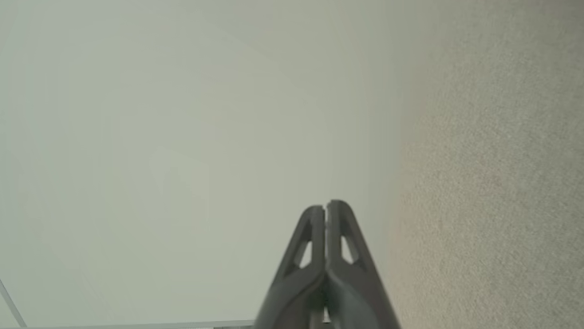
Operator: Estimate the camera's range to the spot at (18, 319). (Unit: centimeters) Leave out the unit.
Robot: 106.6
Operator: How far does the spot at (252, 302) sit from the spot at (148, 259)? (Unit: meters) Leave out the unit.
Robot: 0.288
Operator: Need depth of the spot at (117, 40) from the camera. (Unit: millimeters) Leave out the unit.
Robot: 739
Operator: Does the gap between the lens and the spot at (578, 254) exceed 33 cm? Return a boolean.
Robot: false
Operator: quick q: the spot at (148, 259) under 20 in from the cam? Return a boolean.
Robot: false
